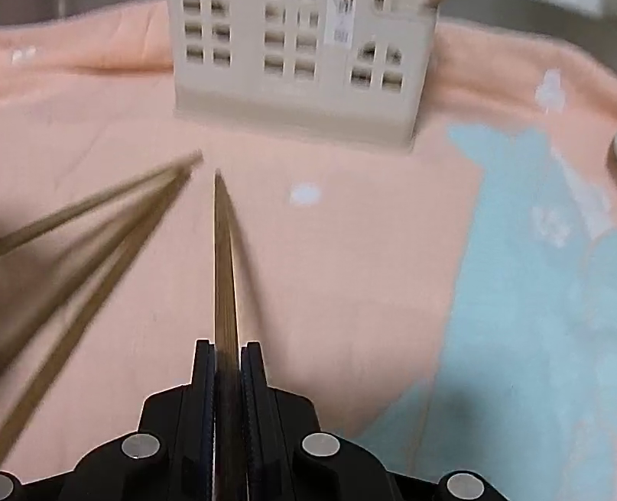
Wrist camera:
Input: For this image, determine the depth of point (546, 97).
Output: The camera sees point (546, 97) at a depth of 416 mm.
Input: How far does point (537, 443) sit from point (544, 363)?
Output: The estimated distance from point (537, 443) to point (544, 363) is 46 mm.
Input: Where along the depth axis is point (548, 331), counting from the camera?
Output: Relative to the camera, point (548, 331) sits at a depth of 231 mm.
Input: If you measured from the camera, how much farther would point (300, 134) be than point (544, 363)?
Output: Compared with point (544, 363), point (300, 134) is farther from the lens by 128 mm.
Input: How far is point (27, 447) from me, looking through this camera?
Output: The depth of point (27, 447) is 153 mm.
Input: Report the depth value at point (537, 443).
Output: From the viewpoint of this photo, point (537, 443) is 183 mm away.
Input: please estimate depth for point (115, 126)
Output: The distance from the camera to point (115, 126) is 330 mm.
